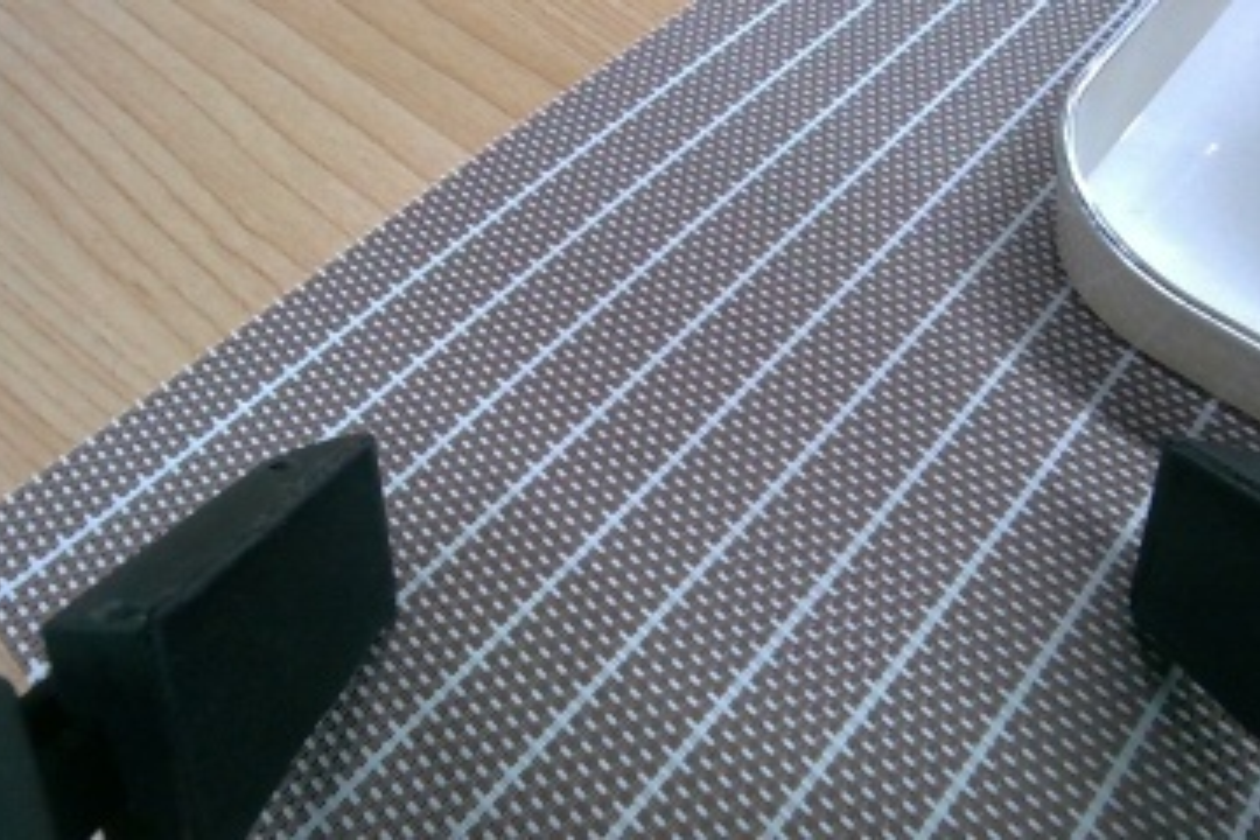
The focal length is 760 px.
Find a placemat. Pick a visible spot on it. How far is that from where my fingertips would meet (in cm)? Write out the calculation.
Where the fingertips would meet: at (751, 463), depth: about 11.2 cm
Placemat: at (705, 456), depth: about 10.4 cm
Forward = object depth - fingertip depth = 10.4 - 11.2 = -0.8 cm
Right of the fingertips: about -0.7 cm
Down from the fingertips: about -0.1 cm
Straight-line distance = sqrt(forward^2 + right^2 + down^2) = sqrt((-0.8)^2 + (-0.7)^2 + (-0.1)^2) = 1.1 cm
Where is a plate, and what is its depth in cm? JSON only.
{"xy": [1247, 229], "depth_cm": 11.8}
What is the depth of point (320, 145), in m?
0.132
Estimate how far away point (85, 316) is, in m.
0.116
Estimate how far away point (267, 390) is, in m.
0.109
